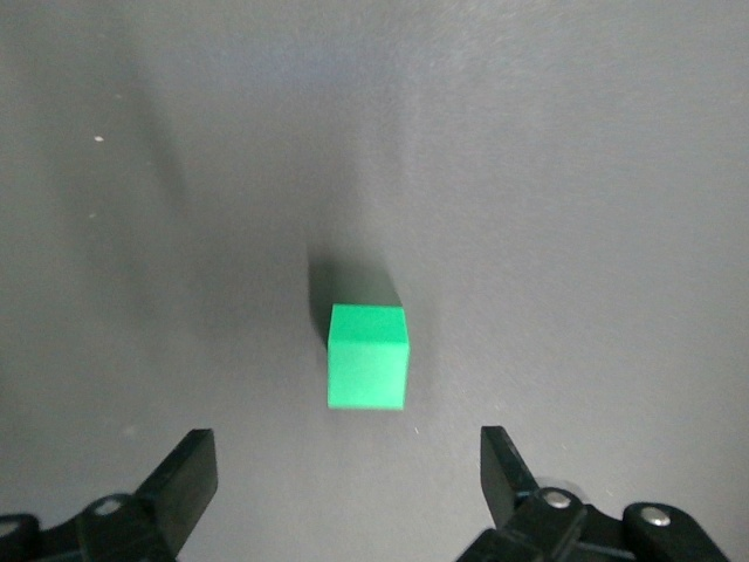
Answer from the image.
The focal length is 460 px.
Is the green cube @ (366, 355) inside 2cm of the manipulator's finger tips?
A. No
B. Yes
A

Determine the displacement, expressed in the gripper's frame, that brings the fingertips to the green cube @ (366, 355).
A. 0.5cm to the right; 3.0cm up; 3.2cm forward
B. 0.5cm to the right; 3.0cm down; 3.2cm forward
A

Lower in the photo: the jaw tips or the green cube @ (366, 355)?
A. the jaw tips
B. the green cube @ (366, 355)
A

